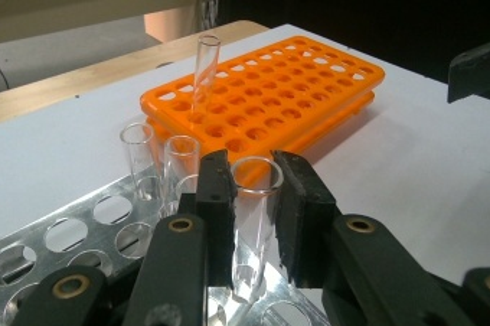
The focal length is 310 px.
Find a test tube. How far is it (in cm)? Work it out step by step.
Location: (137, 134)
Edge pixels: (130, 165), (156, 158)
Apparent span = √((156 − 130)² + (165 − 158)²) = 27 px
Physical span ≈ 1.3 cm
Depth = focal length × physical span / apparent span = 310 × 1.3 / 27 = 14.9 cm
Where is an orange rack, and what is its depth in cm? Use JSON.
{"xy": [294, 87], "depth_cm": 30.9}
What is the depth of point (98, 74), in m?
0.440
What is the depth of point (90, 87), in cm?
41.4
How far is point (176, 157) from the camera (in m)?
0.123
